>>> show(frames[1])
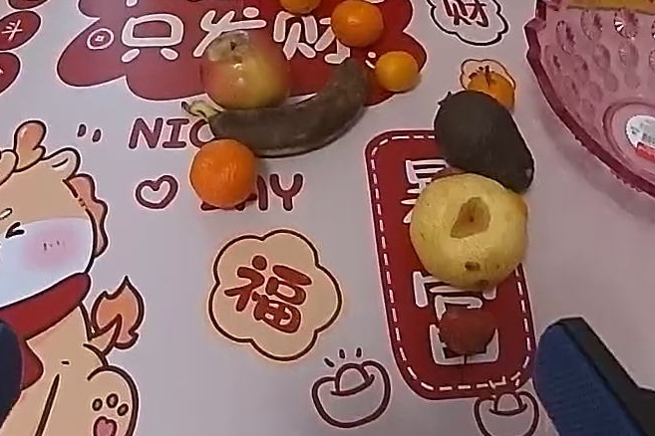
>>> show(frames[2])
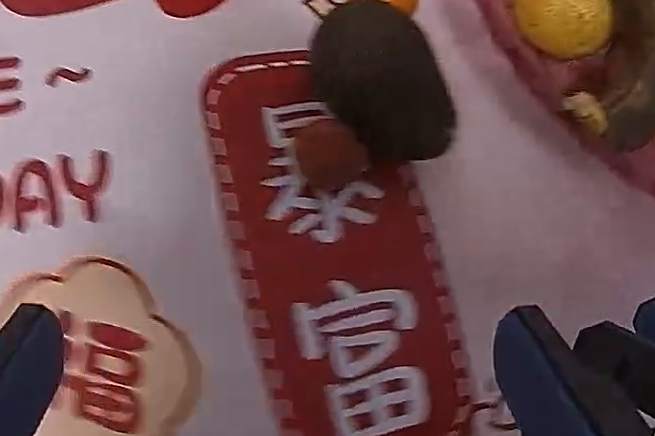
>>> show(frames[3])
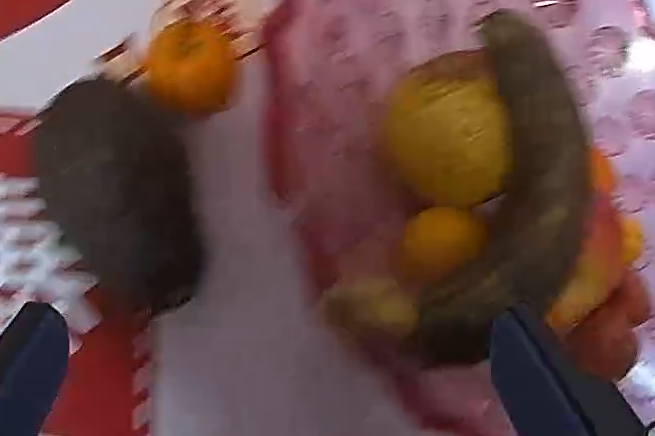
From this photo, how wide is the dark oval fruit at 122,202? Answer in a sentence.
The dark oval fruit at 122,202 is roughly 51 millimeters across.
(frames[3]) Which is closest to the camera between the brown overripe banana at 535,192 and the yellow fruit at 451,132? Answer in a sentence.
The brown overripe banana at 535,192 and the yellow fruit at 451,132 differ in depth, and the closer of them is the brown overripe banana.
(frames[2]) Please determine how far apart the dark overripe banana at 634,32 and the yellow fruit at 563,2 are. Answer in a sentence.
From the dark overripe banana at 634,32 to the yellow fruit at 563,2 it is 44 millimeters.
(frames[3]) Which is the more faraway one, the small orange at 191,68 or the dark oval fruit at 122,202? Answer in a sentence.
Comparing the small orange at 191,68 with the dark oval fruit at 122,202, the object at greater depth is the small orange.
